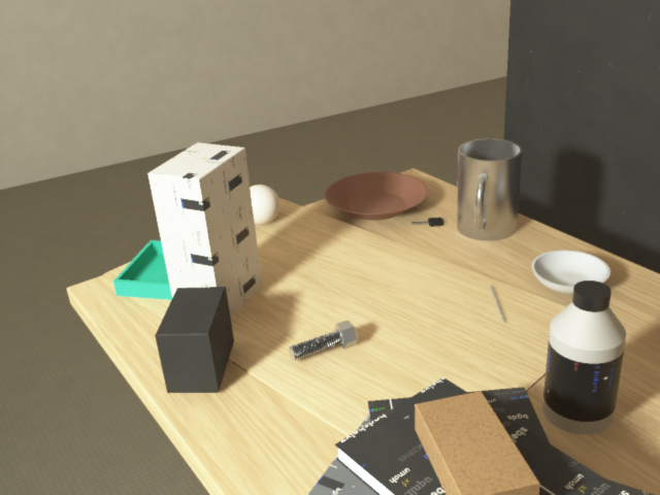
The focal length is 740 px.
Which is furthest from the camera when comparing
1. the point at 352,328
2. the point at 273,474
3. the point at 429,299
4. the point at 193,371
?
the point at 429,299

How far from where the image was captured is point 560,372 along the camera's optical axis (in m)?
0.641

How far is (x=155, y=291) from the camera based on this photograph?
0.898 m

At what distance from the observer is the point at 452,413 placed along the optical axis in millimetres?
542

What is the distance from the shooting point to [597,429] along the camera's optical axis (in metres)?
0.656

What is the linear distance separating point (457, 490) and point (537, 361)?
0.989 feet

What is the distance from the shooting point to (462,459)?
50.1 cm

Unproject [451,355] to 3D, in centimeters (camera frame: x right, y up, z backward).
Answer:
(12.6, -11.2, -76.7)

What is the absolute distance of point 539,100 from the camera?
1240mm

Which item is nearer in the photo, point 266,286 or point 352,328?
point 352,328

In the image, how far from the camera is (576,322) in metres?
0.622

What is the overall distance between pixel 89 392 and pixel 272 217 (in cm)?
145.8

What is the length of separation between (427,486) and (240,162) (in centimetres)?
44.0

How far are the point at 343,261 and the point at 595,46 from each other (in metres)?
0.525

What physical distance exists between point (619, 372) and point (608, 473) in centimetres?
8.5

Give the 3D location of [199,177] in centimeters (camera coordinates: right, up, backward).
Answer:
(-13.4, 7.2, -76.1)

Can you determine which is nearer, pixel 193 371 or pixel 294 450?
pixel 294 450

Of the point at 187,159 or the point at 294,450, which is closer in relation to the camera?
the point at 294,450

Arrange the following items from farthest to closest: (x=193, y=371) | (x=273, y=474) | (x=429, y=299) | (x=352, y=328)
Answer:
(x=429, y=299) > (x=352, y=328) > (x=193, y=371) > (x=273, y=474)

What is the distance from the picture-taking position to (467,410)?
543 mm

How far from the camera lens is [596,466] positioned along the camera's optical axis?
0.624m

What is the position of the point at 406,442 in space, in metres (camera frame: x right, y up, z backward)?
(0.058, -0.146, -0.555)

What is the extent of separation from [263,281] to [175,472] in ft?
3.922
